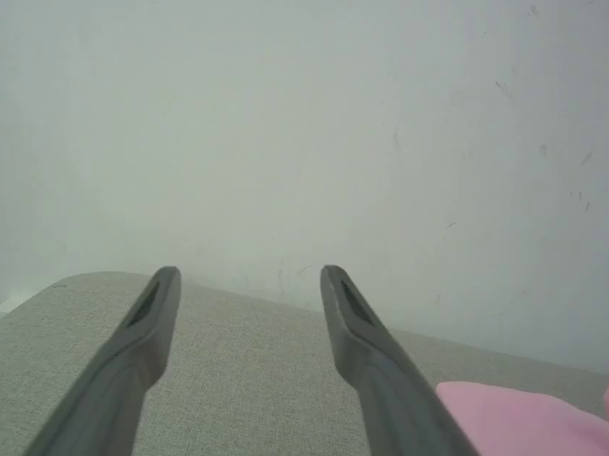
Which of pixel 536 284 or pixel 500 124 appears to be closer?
pixel 500 124

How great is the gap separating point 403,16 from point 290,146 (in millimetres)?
222

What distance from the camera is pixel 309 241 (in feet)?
1.933

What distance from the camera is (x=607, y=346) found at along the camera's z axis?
0.645m

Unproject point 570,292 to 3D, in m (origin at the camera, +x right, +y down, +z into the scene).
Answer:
(0.420, 0.103, 0.611)

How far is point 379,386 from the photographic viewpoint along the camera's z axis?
71 millimetres

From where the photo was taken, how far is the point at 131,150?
1.772 feet

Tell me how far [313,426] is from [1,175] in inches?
25.15

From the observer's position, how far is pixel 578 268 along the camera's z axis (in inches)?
23.39

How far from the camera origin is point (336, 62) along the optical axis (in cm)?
49.4

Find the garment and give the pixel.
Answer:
(541, 437)

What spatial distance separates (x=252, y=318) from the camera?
0.424 m

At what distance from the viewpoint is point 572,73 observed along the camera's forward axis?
495mm

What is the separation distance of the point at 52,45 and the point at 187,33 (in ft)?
0.684

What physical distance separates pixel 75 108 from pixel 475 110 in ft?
1.920

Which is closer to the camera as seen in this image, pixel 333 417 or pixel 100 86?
pixel 333 417

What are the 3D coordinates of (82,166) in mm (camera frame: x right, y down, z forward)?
(-362, -101, 550)

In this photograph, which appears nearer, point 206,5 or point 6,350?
point 6,350
